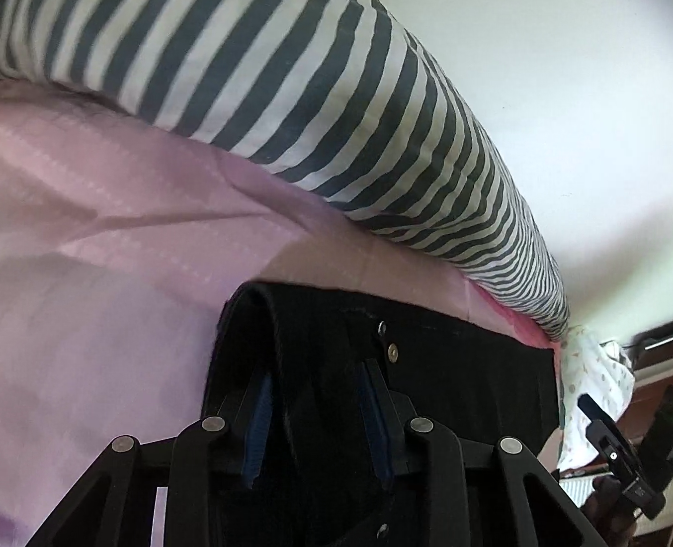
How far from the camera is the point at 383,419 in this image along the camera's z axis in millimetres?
81

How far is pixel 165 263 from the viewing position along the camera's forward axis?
0.110 metres

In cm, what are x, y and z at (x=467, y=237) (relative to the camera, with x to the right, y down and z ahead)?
(8.9, -2.5, 19.4)

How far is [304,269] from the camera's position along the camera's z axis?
0.159 metres

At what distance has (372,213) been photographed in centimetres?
16.2

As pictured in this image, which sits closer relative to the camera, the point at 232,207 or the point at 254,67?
the point at 254,67

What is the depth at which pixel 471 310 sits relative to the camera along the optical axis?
0.954 feet

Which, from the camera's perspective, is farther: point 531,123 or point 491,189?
point 531,123

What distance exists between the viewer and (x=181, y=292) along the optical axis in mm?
111

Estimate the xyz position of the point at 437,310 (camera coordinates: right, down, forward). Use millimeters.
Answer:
(84, 29, 242)

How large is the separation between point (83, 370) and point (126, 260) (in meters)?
0.046

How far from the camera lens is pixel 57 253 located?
0.258ft

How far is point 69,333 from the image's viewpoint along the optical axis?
0.249 ft

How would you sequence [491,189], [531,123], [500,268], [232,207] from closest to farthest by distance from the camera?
[232,207] → [491,189] → [500,268] → [531,123]

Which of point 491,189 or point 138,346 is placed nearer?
point 138,346

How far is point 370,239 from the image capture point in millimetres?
204

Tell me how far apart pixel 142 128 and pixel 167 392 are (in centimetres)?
11.9

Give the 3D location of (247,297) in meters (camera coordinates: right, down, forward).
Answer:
(-0.036, 0.010, 0.119)

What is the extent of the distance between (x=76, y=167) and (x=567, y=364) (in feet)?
3.855

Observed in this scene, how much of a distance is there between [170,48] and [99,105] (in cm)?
6.0

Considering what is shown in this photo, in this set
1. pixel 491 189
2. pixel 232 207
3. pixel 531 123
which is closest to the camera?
pixel 232 207

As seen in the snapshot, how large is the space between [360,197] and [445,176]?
0.047 metres

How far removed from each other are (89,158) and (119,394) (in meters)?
0.099
